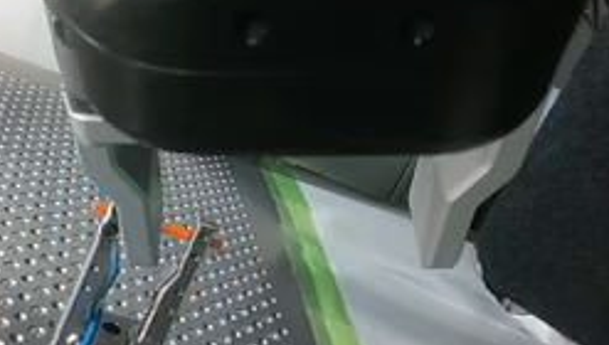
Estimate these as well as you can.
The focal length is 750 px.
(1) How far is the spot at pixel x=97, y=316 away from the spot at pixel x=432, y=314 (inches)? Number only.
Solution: 21.1
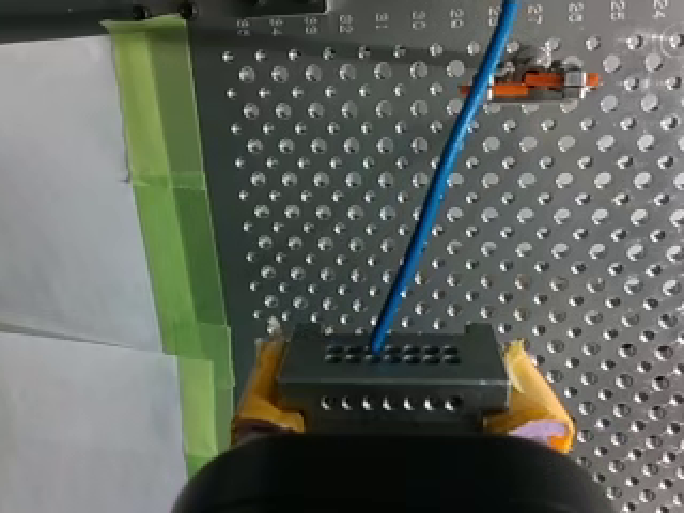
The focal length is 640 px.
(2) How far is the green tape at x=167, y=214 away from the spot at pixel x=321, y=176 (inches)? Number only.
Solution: 4.2
